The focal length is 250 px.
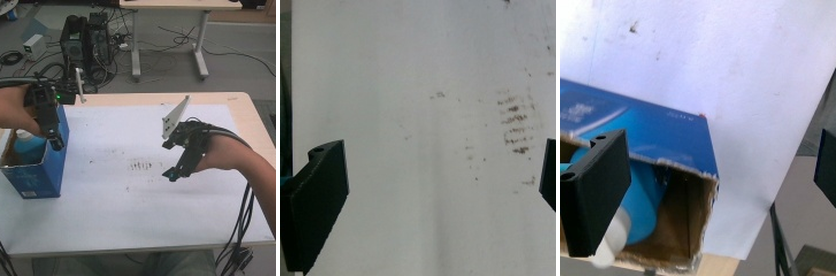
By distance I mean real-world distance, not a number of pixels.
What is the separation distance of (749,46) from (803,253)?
148.1 centimetres

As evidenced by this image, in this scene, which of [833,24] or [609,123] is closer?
[609,123]

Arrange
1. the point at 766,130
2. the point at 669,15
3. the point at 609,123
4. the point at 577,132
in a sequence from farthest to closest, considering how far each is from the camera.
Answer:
the point at 766,130 > the point at 669,15 > the point at 609,123 > the point at 577,132

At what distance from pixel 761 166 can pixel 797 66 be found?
0.15m

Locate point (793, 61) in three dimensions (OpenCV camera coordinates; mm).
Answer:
(122, -99, 319)

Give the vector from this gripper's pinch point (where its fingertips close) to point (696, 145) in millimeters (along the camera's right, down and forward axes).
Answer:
(-13, -1, 113)

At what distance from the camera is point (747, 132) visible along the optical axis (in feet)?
1.15

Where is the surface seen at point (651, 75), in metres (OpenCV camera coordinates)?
(-0.059, -0.080, 0.319)

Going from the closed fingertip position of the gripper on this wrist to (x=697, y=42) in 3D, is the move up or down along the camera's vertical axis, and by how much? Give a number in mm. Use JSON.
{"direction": "up", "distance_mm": 126}

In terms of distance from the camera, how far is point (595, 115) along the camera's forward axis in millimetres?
223

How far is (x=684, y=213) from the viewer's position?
0.918ft

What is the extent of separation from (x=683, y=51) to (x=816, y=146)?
332 mm

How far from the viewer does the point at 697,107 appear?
1.101 ft

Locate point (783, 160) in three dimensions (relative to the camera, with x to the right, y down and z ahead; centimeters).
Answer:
(12.7, 3.3, 36.9)

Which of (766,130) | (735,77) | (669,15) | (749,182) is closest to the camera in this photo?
(669,15)

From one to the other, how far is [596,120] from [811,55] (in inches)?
10.65

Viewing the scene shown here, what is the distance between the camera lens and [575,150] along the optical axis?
31.7 cm

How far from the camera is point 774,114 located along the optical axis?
0.34 metres

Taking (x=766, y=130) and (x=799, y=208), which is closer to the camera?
(x=766, y=130)

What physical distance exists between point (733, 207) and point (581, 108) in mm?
270

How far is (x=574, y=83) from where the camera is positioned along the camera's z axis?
0.31 meters

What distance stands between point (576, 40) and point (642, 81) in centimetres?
8.9

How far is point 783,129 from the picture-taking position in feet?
1.15

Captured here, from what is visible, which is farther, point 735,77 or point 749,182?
point 749,182

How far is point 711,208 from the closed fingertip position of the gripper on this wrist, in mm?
92

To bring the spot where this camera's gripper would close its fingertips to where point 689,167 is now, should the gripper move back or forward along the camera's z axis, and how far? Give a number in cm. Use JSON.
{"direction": "forward", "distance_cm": 6.7}

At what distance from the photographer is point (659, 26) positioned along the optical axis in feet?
0.98
